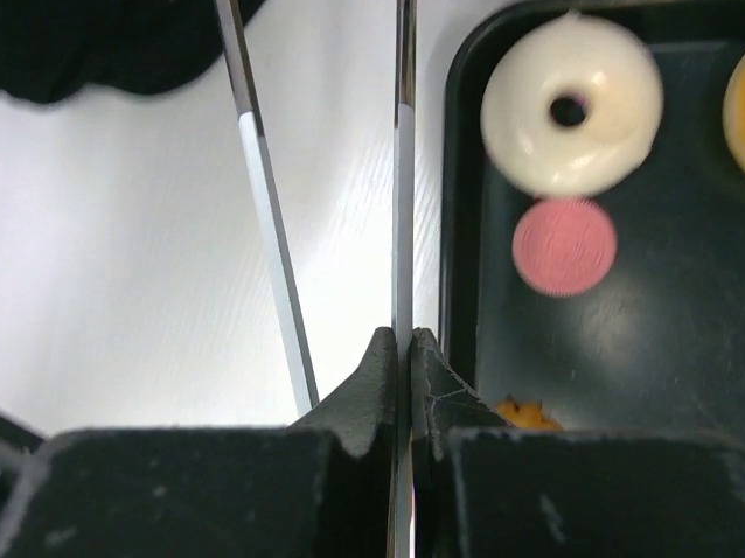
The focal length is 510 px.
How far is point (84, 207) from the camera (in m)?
0.294
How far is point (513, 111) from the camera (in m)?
0.202
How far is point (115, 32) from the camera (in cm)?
23.9
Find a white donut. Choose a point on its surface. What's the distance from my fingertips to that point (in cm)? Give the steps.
Where the fingertips would meet: at (405, 336), depth ≈ 15.0 cm
White donut: at (579, 62), depth ≈ 19.3 cm
Forward = object depth − fingertip depth = 19.3 − 15.0 = 4.3 cm
Right of the fingertips ≈ 6.7 cm
Down from the fingertips ≈ -10.0 cm
Distance = √(forward² + right² + down²) = √(4.3² + 6.7² + (-10.0)²) = 12.8 cm
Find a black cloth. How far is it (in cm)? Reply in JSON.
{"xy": [33, 47], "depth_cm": 23.1}
